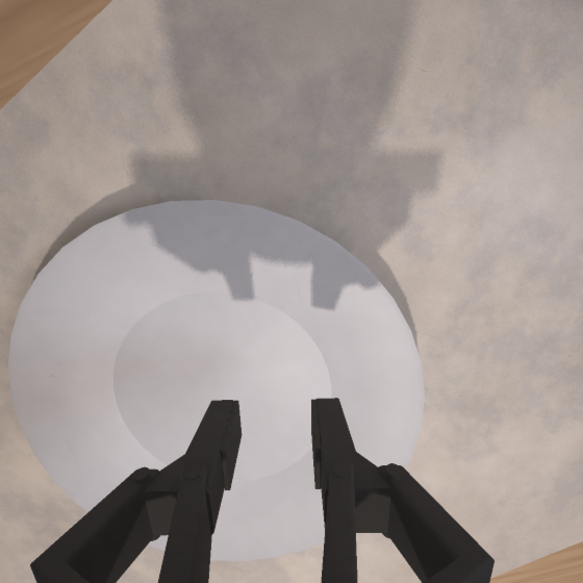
Q1. Where does the plate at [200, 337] sit laterally compared with the fingertips, in cm?
A1. 4.9cm to the left, approximately.

Q2. Where does the surface at [184, 317] sit laterally compared with the fingertips, in cm?
A2. 5.7cm to the left, approximately.

Q3. Where does the surface at [532, 10] sit laterally compared with the fingertips, in cm?
A3. 11.7cm to the right, approximately.

Q4. Where does the surface at [318, 14] sit laterally compared with the fingertips, in cm?
A4. 1.8cm to the right, approximately.

Q5. Tool tip moves 3cm along its heading. Still short of the plate afterwards?
A5. yes

Q6. Along the approach vector, what's the offset from the TCP to the surface at [318, 14], in cm?
A6. About 7.4cm.

Q7. Moving forward 10cm along where it's aimed, does the hand stay short of the surface at [184, 317]?
A7. no

